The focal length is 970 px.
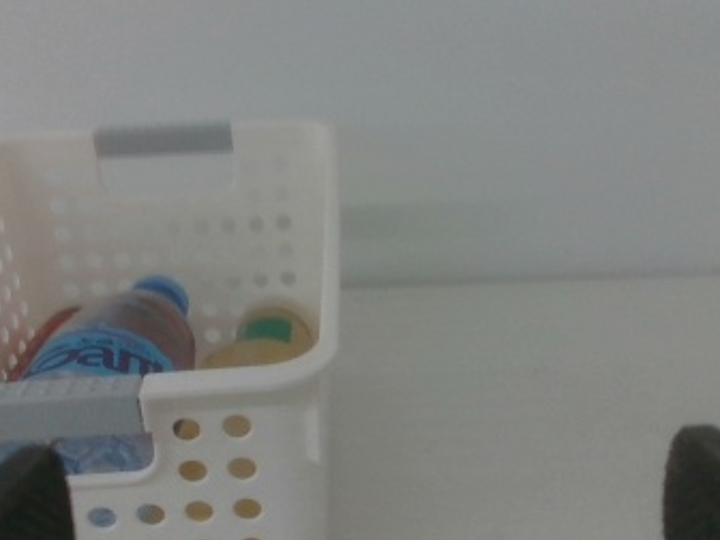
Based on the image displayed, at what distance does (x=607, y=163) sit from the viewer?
2.073 feet

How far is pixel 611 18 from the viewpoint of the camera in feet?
1.937

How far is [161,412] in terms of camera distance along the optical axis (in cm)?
26.8

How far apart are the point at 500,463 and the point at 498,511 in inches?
1.41

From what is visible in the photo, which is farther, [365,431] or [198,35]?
[198,35]

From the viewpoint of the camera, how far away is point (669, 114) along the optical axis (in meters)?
0.617

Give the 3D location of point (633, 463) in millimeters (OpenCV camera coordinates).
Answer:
(131, 93, 473)

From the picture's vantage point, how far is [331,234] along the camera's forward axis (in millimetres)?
371

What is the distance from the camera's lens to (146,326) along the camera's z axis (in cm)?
38.7

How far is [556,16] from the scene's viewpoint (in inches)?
23.21

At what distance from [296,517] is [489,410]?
0.780 feet

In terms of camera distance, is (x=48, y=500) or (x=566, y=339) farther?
(x=566, y=339)

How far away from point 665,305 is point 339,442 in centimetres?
24.9

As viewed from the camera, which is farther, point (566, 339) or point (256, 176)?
point (566, 339)

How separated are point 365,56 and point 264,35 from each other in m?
0.063

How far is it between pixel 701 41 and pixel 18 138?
0.403 m

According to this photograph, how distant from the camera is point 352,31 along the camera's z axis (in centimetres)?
59.3

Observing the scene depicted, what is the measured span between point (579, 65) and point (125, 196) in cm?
28.9

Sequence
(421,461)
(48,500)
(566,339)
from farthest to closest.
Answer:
(566,339) > (421,461) > (48,500)

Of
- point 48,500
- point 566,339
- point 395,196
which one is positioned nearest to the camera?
point 48,500

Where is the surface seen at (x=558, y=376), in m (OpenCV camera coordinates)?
(0.112, 0.060, 0.551)

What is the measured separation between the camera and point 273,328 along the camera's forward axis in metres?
0.468

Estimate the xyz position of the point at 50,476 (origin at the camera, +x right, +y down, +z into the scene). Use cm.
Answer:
(-3.4, 2.3, 10.8)
